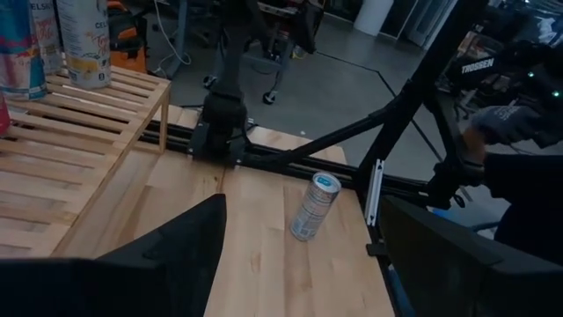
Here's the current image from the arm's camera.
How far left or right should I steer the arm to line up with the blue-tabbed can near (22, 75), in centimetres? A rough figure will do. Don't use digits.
left thirty-four centimetres

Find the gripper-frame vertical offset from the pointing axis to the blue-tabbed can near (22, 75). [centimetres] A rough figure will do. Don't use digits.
up four centimetres

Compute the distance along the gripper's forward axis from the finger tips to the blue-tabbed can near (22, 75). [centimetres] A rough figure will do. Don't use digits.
twenty-seven centimetres

